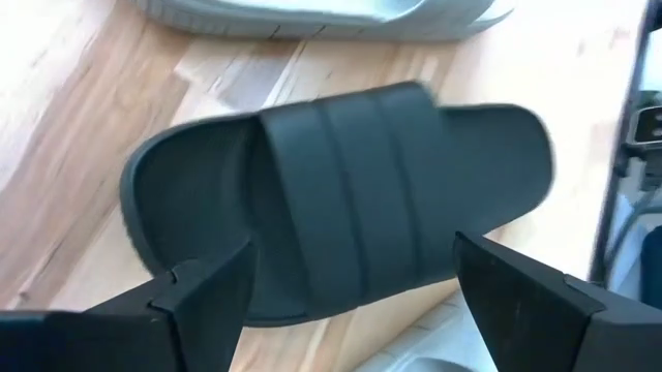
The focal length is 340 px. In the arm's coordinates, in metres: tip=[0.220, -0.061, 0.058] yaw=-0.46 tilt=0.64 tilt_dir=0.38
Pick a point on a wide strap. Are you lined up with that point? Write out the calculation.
Wide strap: pixel (357, 151)
Where the gripper would land if lowered vertically: (319, 242)
Offset right in the image ≈ 0.014 m
Offset up in the image ≈ 0.038 m
Image right, in the arm's axes = (cos(yaw), sin(yaw)) = (cos(-0.46), sin(-0.46)) = (0.896, -0.444)
Image up, in the arm's axes = (-sin(yaw), cos(yaw)) = (0.444, 0.896)
Move = offset right × image right + offset up × image up = 0.014 × (0.896, -0.444) + 0.038 × (0.444, 0.896) = (0.029, 0.028) m
Target = tip + move = (0.220, -0.061) + (0.029, 0.028) = (0.249, -0.033) m
Distance to move = √(0.029² + 0.028²) = 0.040 m
Lined up (within 0.02 m)? 0.040 ≥ 0.02, so no
